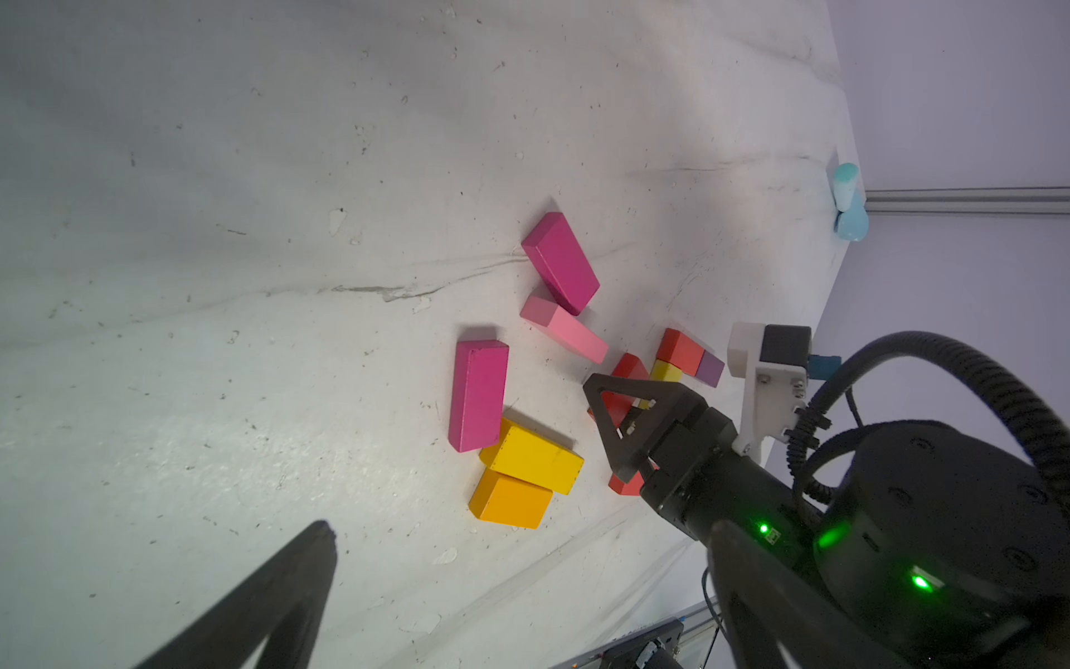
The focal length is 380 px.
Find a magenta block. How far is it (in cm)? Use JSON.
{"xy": [551, 245], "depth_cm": 22.8}
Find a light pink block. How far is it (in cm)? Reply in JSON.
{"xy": [540, 312], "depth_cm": 23.1}
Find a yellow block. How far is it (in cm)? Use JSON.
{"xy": [525, 456], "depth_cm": 25.5}
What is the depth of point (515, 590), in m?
0.307
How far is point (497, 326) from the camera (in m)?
0.236
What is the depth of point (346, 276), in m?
0.176
